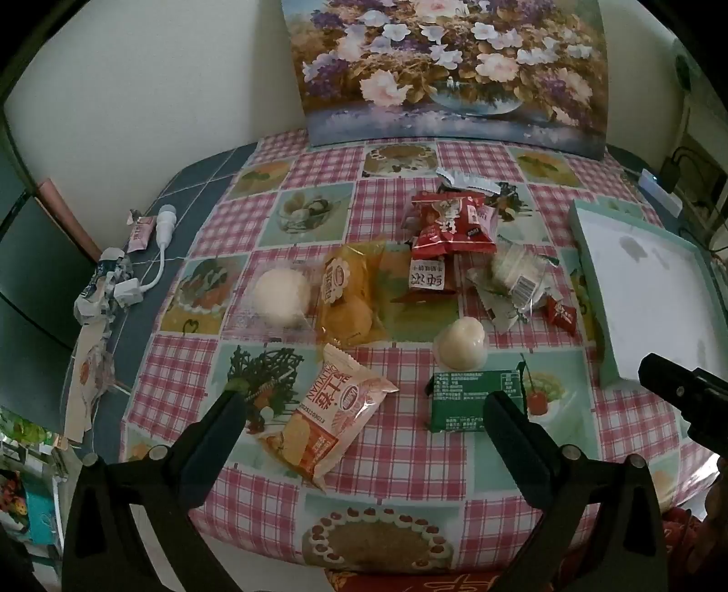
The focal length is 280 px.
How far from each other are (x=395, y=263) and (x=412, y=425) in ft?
0.519

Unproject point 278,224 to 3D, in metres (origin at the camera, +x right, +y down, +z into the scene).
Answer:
(-0.112, -0.117, 0.346)

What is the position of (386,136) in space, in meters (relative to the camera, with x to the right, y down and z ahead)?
(0.042, -0.311, 0.423)

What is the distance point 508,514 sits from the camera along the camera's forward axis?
0.140 metres

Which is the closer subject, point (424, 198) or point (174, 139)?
point (424, 198)

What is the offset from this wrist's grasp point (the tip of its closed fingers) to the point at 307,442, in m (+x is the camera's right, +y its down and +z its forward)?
(-0.037, 0.052, 0.040)

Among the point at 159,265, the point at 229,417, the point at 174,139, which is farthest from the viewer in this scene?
the point at 174,139

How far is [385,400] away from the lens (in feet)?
0.693

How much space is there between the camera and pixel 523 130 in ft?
1.161

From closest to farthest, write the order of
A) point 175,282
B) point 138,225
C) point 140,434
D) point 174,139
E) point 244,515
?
point 244,515
point 140,434
point 175,282
point 138,225
point 174,139

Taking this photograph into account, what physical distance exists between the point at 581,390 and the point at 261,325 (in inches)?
12.16

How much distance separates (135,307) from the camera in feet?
1.076

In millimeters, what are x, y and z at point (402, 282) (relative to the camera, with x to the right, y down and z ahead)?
(38, -29, 265)

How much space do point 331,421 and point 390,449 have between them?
0.052 m

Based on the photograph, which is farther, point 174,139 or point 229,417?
point 174,139

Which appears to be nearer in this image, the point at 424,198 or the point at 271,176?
the point at 424,198

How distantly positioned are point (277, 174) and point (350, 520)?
0.485 meters

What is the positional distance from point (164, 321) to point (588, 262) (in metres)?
0.504

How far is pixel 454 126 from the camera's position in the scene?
0.384 meters

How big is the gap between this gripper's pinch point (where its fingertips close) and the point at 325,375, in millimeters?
66

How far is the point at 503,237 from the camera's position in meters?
0.273

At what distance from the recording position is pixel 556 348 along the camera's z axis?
20.3 centimetres

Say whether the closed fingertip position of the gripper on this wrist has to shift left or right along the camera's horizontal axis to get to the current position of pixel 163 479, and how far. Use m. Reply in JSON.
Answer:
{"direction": "left", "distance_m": 0.054}

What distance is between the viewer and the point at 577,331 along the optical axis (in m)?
0.205

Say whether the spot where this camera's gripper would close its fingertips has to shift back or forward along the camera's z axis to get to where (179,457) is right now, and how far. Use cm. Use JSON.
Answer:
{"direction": "back", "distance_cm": 7.0}

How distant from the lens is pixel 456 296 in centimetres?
24.8

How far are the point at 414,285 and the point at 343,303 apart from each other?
0.064 metres
